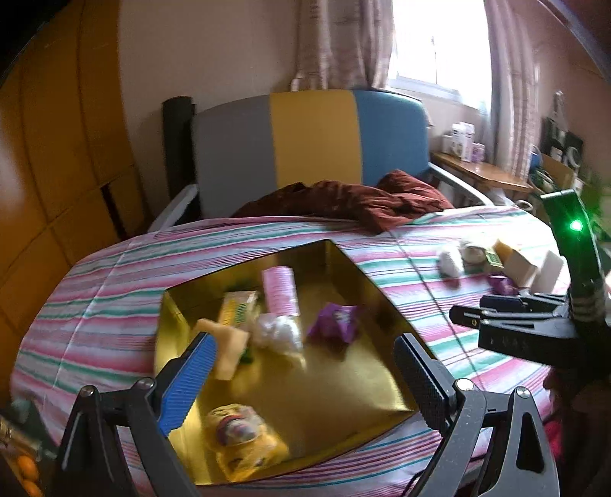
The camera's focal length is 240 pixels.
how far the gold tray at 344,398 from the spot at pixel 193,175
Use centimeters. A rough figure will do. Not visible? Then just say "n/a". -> Close to 114 cm.
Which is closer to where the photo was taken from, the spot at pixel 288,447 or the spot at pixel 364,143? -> Pretty sure it's the spot at pixel 288,447.
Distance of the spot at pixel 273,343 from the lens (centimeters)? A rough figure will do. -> Its depth is about 26 cm.
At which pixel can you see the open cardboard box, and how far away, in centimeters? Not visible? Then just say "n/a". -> n/a
